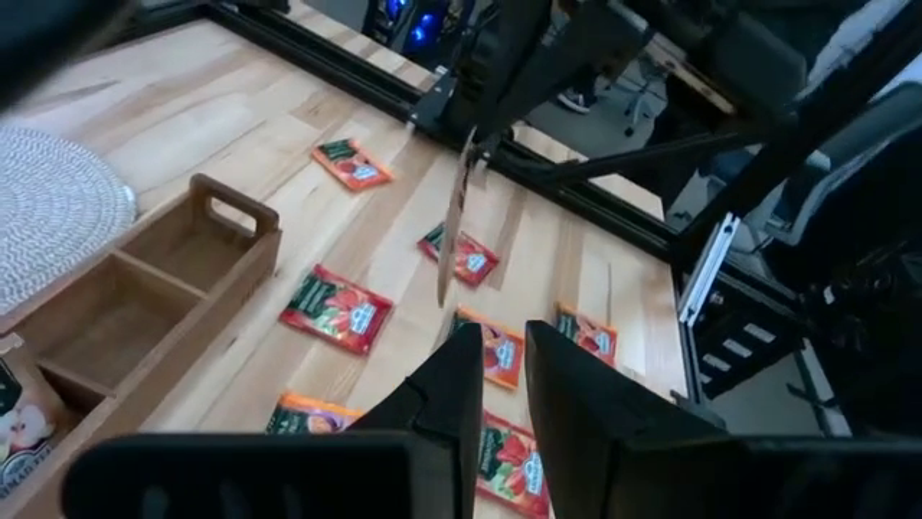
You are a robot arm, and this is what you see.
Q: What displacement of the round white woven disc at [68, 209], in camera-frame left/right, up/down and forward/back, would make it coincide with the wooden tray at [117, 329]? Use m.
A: right: 0.067 metres, down: 0.083 metres, back: 0.041 metres
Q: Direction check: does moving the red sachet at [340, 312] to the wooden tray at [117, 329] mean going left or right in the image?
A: left
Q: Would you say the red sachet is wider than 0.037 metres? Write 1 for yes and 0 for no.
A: 1
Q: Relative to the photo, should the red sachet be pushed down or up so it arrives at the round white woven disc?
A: up
